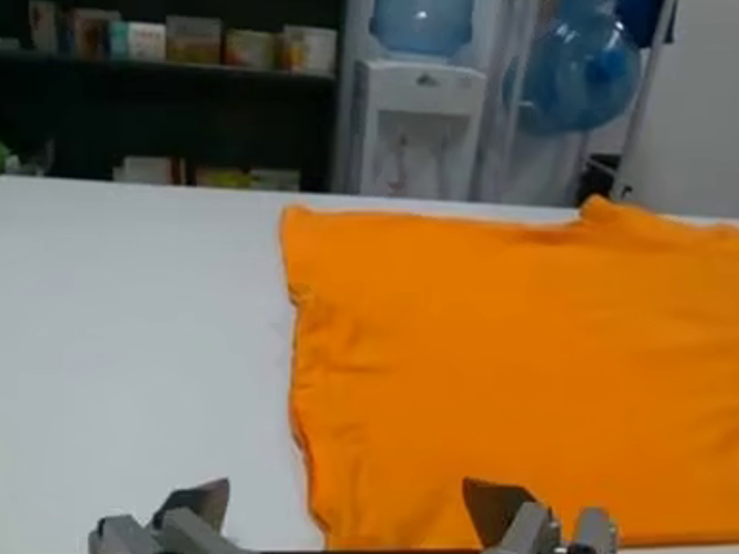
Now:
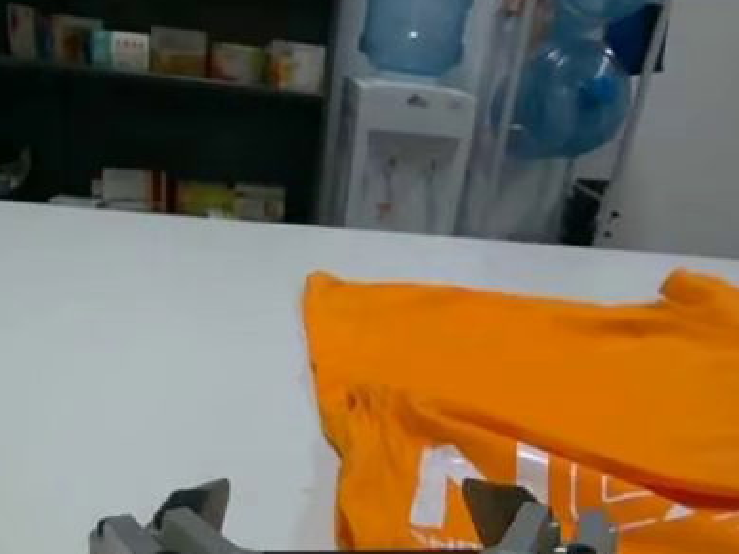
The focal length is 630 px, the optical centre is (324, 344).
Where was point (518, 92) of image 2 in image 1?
[528, 69]
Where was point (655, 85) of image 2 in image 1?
[666, 57]
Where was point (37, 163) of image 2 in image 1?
[61, 153]
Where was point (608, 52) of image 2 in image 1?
[618, 26]
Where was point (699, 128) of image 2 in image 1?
[715, 100]
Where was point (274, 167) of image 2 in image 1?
[287, 150]
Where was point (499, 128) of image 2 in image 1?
[510, 105]
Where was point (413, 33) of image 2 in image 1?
[422, 13]
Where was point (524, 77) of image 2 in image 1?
[533, 53]
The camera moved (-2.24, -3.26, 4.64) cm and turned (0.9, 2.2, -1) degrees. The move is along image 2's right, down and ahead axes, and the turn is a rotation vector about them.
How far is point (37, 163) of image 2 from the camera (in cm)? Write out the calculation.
In image 1: (61, 153)
Lens distortion: small
Without the rotation = (61, 153) rotated by (-0.9, -2.2, 1) degrees = (37, 156)
Parallax in y = 156 - 163 = -7 px, too small to triangulate
Depth by eye: about 184.2 cm
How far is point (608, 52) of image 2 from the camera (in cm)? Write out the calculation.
In image 1: (618, 26)
Lens distortion: small
Without the rotation = (618, 26) rotated by (-0.9, -2.2, 1) degrees = (592, 48)
Parallax in x = 592 - 608 = -16 px
Pixels from centre = 592 - 324 = 268 px
Depth = (focal length * move right - pixels from centre * move ahead) / parallax = (630 * (-2.24) - 268 * 4.64) / (-16) = (-1411.2 - 1243.52) / (-16) = -2654.72 / (-16) = 165.9 cm
